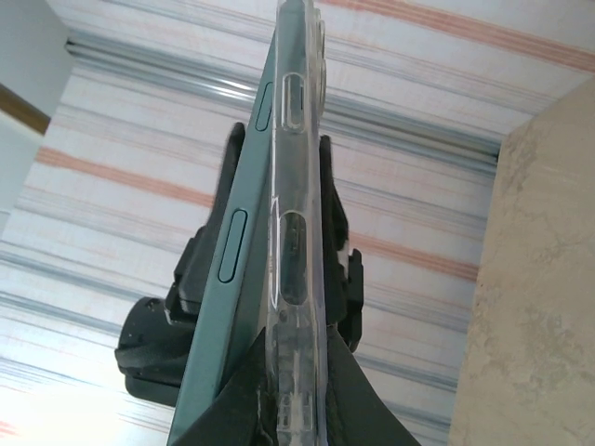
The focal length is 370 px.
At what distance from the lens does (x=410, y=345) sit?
72.6 centimetres

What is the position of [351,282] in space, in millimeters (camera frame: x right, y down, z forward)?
(31, 34, 199)

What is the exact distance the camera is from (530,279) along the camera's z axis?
1.743ft

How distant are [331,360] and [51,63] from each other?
3.218ft

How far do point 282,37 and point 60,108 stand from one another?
2.864 feet

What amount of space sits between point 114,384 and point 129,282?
0.635 feet

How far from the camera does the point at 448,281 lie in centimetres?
74.8

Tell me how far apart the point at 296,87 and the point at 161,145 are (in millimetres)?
754

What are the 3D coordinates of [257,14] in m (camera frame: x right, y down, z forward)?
(-0.061, -0.331, 0.583)

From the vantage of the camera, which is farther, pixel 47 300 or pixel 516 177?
pixel 47 300

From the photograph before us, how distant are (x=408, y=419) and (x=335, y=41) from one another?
703 mm

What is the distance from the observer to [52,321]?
71.6 centimetres

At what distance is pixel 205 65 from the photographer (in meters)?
0.77

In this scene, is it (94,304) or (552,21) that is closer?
(552,21)

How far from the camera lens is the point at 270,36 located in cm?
62.6

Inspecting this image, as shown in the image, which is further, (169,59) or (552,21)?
(169,59)

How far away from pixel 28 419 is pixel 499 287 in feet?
2.90

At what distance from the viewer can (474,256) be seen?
2.483 feet

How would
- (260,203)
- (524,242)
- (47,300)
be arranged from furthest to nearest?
1. (47,300)
2. (524,242)
3. (260,203)

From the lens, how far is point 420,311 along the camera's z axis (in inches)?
29.03

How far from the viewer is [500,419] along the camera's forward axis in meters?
0.51

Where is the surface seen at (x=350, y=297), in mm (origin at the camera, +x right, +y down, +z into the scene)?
(29, 40, 191)

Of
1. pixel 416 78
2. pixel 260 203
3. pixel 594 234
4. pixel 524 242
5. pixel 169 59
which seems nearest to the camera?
pixel 260 203
